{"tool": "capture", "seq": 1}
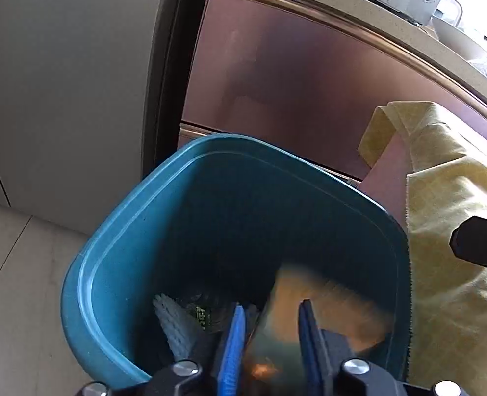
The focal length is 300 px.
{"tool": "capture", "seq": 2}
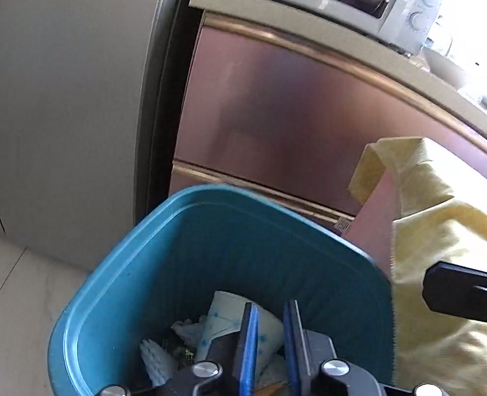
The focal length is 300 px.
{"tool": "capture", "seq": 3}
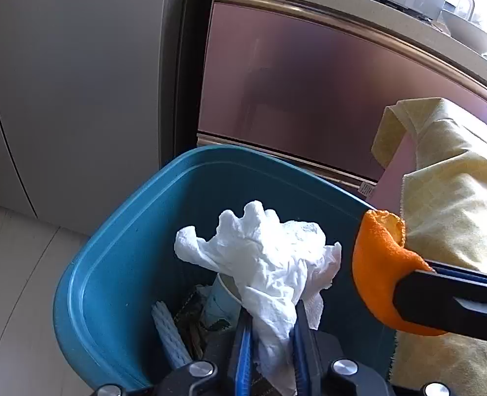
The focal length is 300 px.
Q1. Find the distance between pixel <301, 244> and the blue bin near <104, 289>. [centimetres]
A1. 13

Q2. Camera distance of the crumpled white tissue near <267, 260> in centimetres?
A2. 12

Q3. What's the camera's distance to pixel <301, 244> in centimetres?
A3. 13

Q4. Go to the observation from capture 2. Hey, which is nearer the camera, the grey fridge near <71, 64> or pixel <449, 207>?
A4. pixel <449, 207>

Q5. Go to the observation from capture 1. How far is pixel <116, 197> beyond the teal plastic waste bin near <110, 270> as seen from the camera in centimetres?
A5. 54

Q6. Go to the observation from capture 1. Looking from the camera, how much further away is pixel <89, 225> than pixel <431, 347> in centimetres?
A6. 68

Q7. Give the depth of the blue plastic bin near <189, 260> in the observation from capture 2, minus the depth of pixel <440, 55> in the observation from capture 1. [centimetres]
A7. -18

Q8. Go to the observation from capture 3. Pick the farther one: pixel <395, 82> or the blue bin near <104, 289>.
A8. pixel <395, 82>

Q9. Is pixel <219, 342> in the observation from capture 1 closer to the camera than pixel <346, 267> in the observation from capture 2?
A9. yes

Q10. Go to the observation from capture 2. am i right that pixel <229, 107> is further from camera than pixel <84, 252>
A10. no

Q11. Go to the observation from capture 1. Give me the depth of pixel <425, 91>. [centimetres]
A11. 48

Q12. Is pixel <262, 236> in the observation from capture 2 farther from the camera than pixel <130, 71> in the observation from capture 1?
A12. no

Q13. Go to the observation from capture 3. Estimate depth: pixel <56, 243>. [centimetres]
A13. 88

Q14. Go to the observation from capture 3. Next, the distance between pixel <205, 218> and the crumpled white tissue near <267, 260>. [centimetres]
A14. 16

